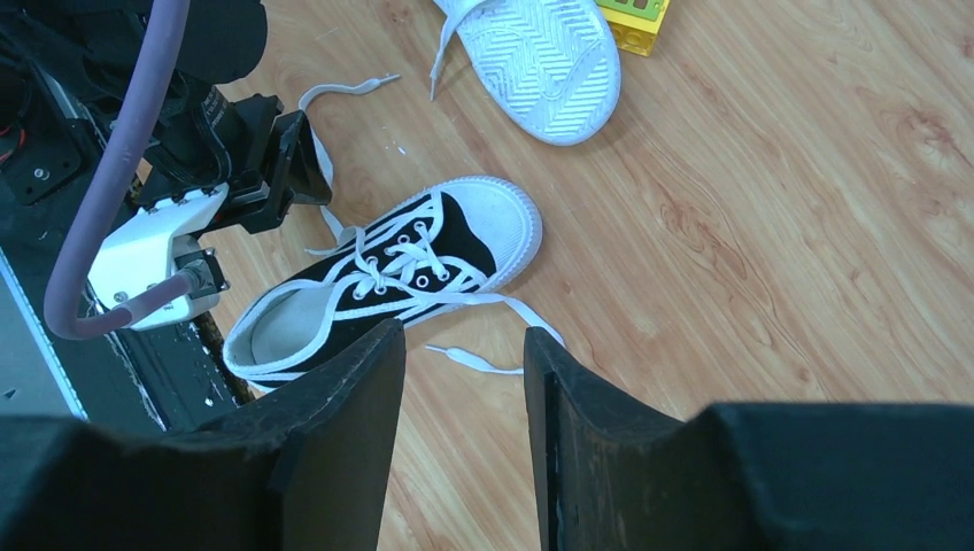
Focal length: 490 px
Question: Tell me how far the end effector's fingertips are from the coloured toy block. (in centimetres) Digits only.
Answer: 32.7

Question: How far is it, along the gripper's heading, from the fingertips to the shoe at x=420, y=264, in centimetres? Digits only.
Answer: 14.4

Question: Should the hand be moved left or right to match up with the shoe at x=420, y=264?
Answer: left

